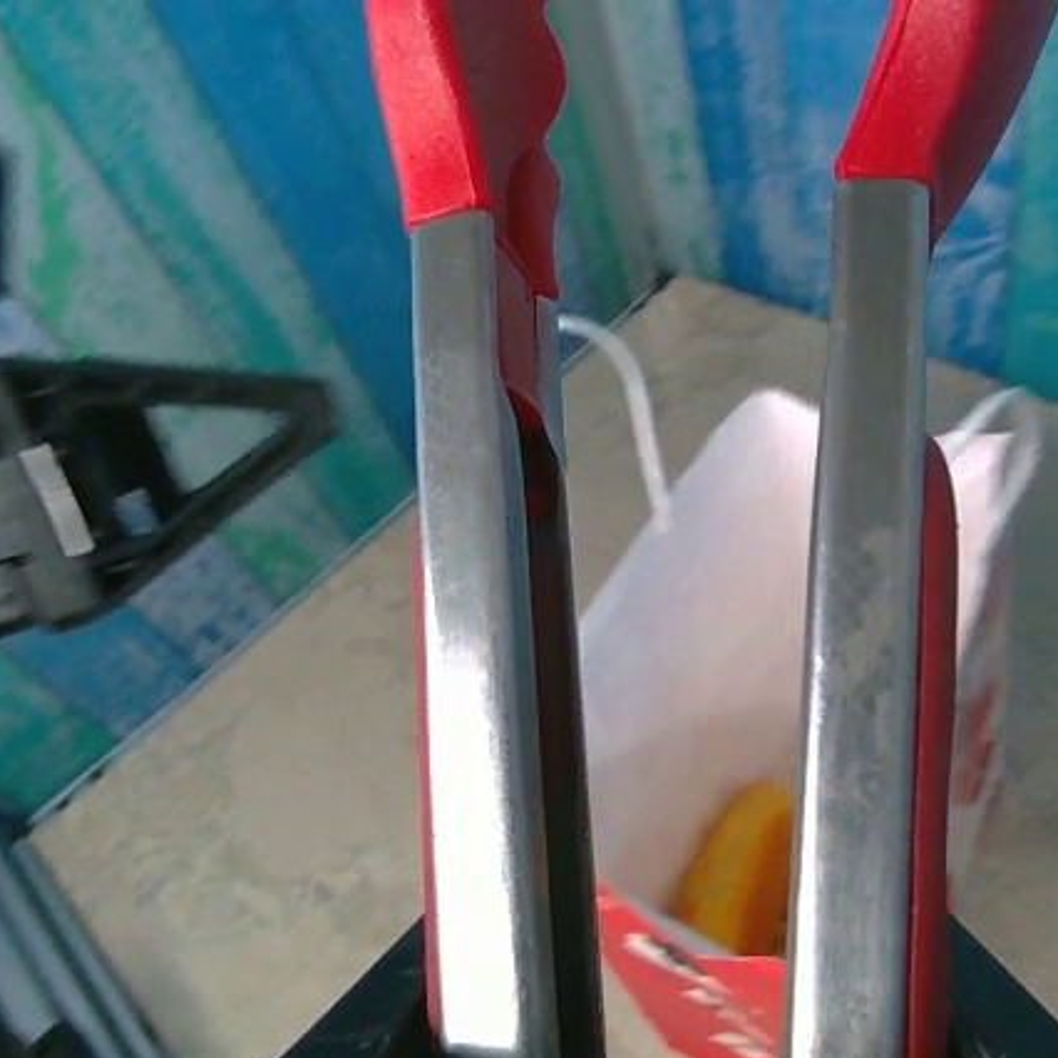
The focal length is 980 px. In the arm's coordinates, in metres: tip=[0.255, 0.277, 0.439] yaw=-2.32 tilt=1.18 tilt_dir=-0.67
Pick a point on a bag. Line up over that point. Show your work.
Bag: pixel (694, 632)
Going straight down, the gripper lands at: (683, 922)
Offset right in the picture ≈ -0.040 m
Offset up in the picture ≈ 0.212 m
Picture right, in the arm's axes = (cos(yaw), sin(yaw)) = (cos(-2.32), sin(-2.32)) = (-0.681, -0.732)
Picture up, in the arm's axes = (-sin(yaw), cos(yaw)) = (0.732, -0.681)
Move = offset right · picture right + offset up · picture up = -0.040 · (-0.681, -0.732) + 0.212 · (0.732, -0.681) = (0.182, -0.115) m
New position = tip + move = (0.255, 0.277) + (0.182, -0.115) = (0.437, 0.162) m
Distance to move = √(0.182² + (-0.115)²) = 0.215 m
Lined up already (within 0.02 m)? 0.215 ≥ 0.02, so no
